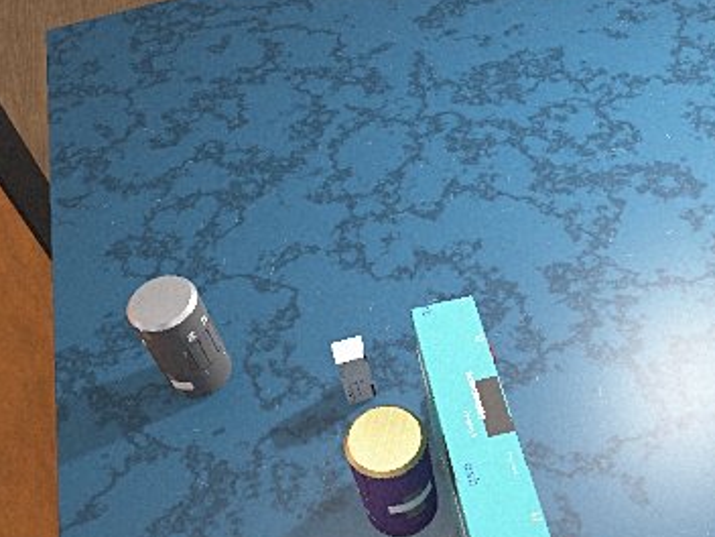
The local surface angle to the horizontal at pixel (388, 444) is 0 degrees.
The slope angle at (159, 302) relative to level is 0 degrees.
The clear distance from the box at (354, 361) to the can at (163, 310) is 120 millimeters.
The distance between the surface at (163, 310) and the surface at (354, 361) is 180 millimeters.
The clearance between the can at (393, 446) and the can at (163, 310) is 198 millimeters.
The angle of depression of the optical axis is 47 degrees.
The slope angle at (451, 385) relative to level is 0 degrees.
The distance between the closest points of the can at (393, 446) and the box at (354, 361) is 87 millimeters.
